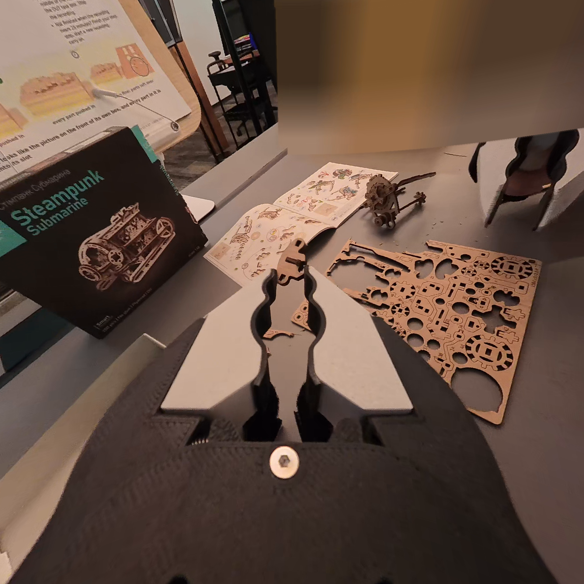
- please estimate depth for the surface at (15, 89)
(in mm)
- 268 mm.
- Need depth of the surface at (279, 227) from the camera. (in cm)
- 34.5 cm.
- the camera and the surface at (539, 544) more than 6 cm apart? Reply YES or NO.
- YES.
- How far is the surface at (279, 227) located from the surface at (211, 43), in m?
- 5.232 m.
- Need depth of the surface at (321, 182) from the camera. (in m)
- 0.432 m.
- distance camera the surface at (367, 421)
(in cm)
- 6.2 cm.
